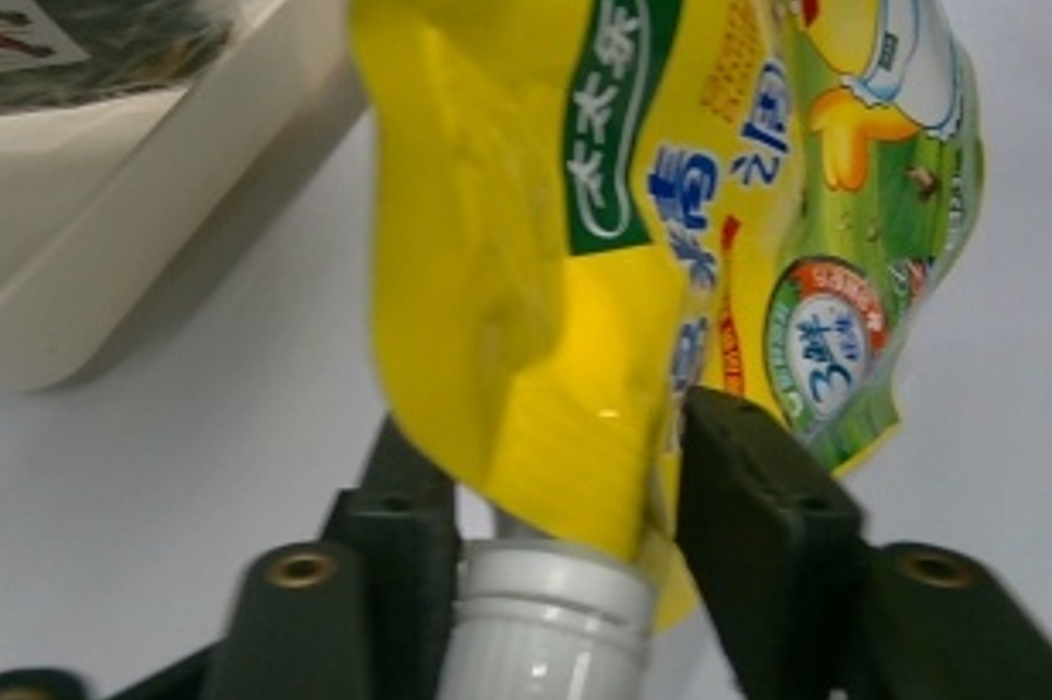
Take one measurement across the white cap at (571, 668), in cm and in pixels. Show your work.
Physical span ~ 2.0 cm
Edges: (449, 645), (643, 683)
Span in the image = sqrt((643 - 449)**2 + (683 - 645)**2) = 198 px
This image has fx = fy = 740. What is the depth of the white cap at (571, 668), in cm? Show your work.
Distance from the camera = focal length * physical span / span in the image = 740 * 2.0 / 198 = 7.5 cm
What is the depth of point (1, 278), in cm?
22.6
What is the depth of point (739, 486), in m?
0.08
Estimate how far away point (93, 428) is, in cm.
21.1
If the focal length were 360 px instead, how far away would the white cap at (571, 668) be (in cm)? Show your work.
Distance from the camera = focal length * physical span / span in the image = 360 * 2.0 / 198 = 3.6 cm
